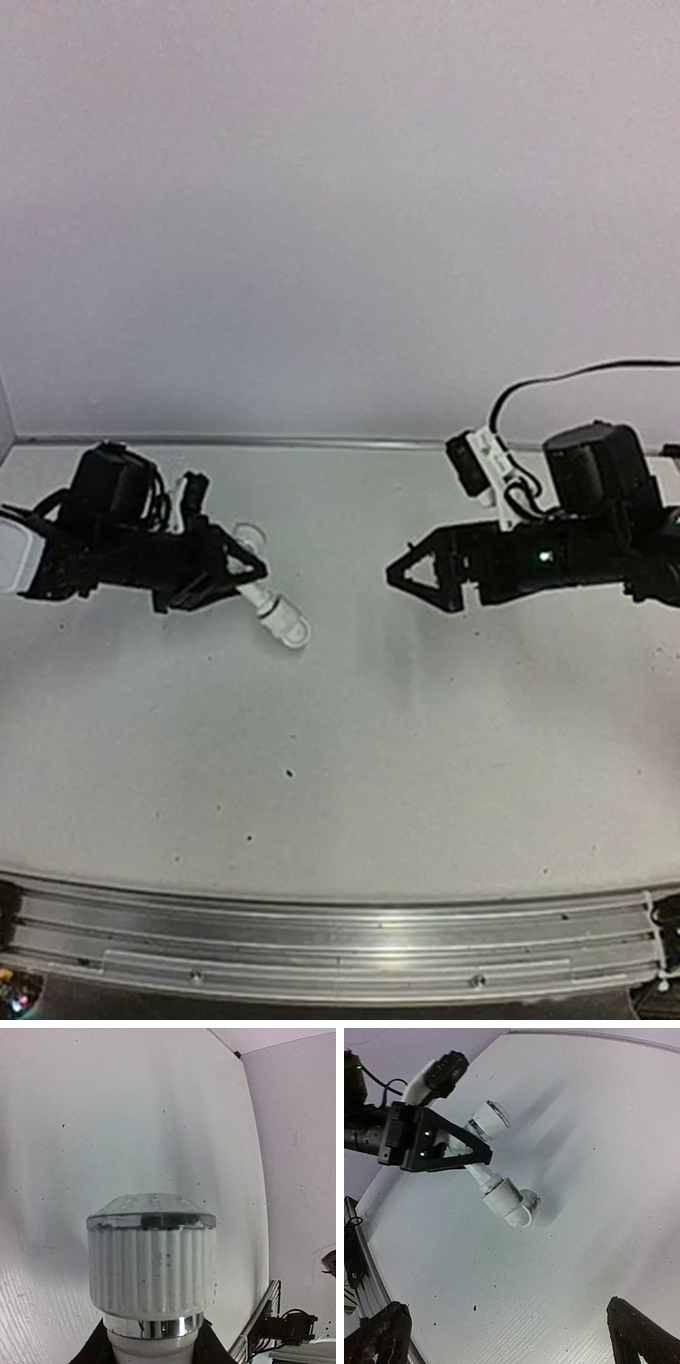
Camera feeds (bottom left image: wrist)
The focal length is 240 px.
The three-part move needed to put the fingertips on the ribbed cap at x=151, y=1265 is 1 millimetre to the left, 46 millimetres up and 19 millimetres back.
